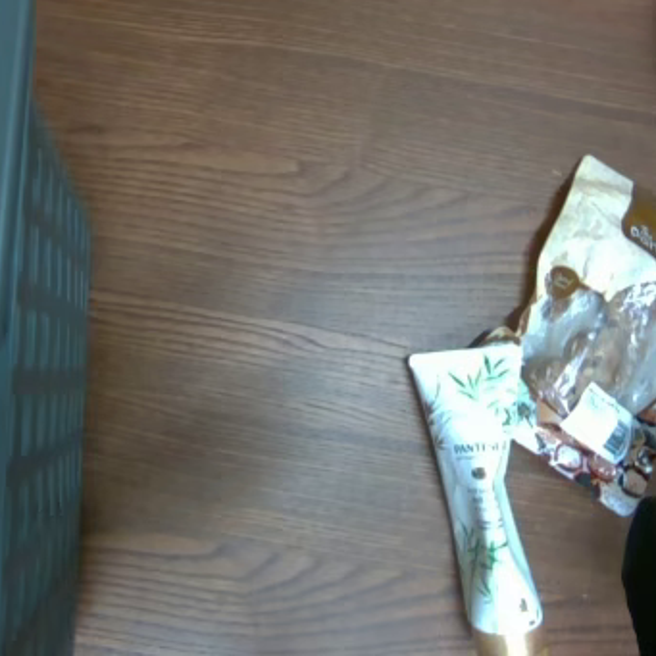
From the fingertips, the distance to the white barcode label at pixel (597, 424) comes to 40.8 centimetres.
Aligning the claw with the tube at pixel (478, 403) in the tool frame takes 13.3 centimetres right and 17.5 centimetres down.
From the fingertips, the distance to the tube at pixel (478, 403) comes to 36.3 centimetres.
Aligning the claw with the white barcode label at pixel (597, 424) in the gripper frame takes 21.9 centimetres right and 19.1 centimetres down.
